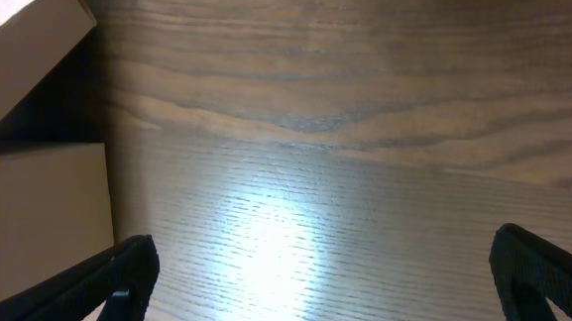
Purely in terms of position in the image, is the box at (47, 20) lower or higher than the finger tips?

Higher.

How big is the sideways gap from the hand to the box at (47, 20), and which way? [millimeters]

185 mm left.

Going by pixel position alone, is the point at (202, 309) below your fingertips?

Yes.

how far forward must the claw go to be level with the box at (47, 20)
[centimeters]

16.3 cm.

